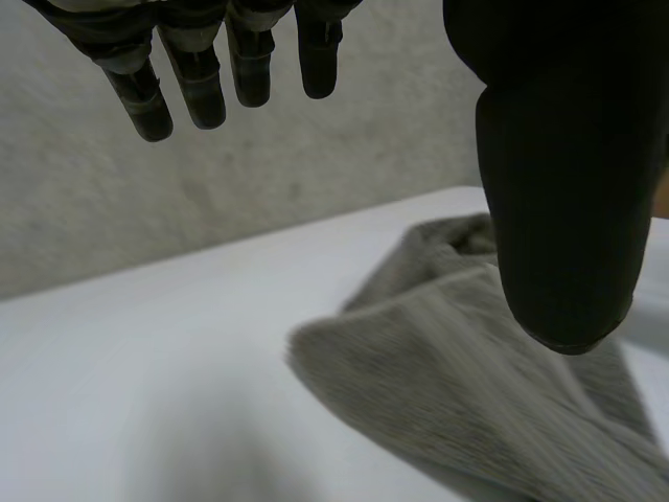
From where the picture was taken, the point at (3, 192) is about 0.577 metres away.
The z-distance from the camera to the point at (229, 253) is 0.702 metres.
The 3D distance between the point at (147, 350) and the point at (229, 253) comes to 0.293 metres.
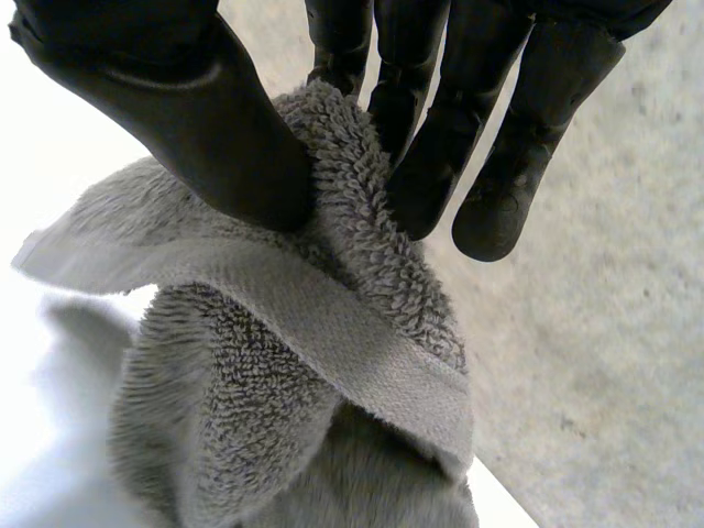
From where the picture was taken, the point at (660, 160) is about 0.434 metres away.
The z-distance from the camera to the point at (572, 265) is 0.470 metres.
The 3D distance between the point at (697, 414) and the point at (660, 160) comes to 0.259 metres.
